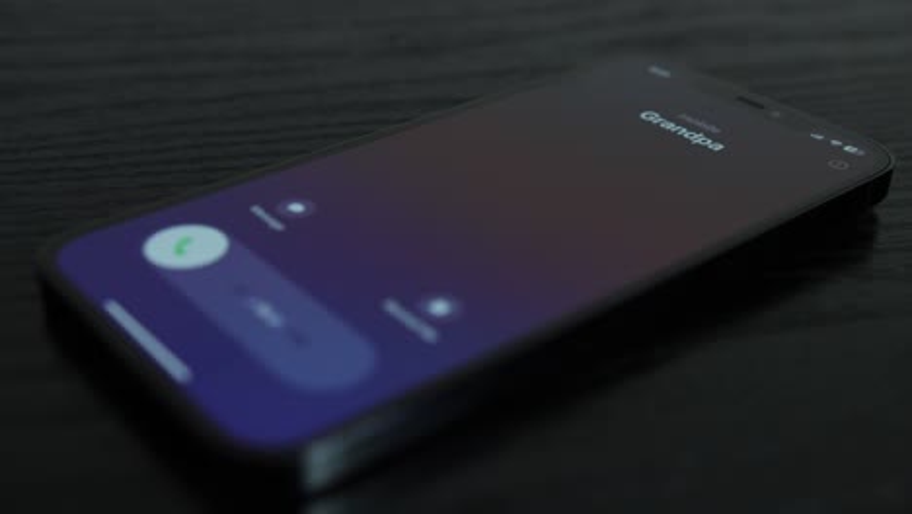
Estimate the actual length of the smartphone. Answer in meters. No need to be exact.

0.13

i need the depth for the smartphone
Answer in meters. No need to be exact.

0.31

